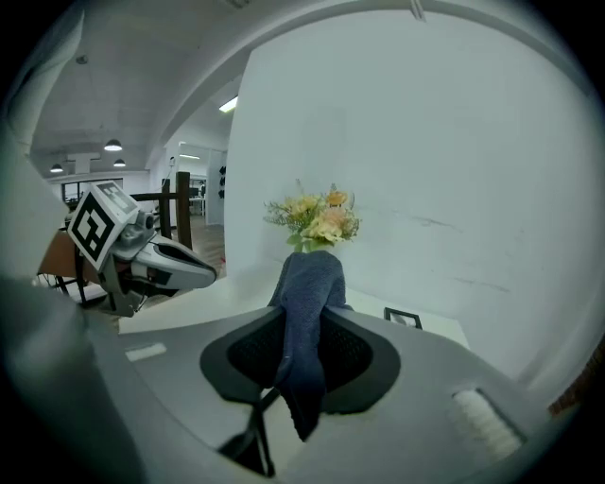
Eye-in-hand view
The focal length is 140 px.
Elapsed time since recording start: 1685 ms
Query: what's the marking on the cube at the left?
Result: Black and white square fiducial-style pattern
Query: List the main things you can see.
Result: A dark blue cloth, a black mesh chair back, a bouquet of flowers, a small dark-framed item, a device with a marker cube, a white wall and ceiling lamps.
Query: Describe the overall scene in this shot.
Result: A fisheye view of a bright indoor room shows a dark blue cloth draped over a black mesh chair back, with a bouquet of yellow and orange flowers behind it against a white wall. On the left there's a gripper-like device carrying a cube with black and white markers. Behind that, the room opens up with hanging lamps and a doorway.
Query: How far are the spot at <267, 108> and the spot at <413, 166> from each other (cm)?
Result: 67.8
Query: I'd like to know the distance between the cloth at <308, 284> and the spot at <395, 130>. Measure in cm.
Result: 51.4
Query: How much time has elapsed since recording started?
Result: 1685 ms have elapsed since recording started.
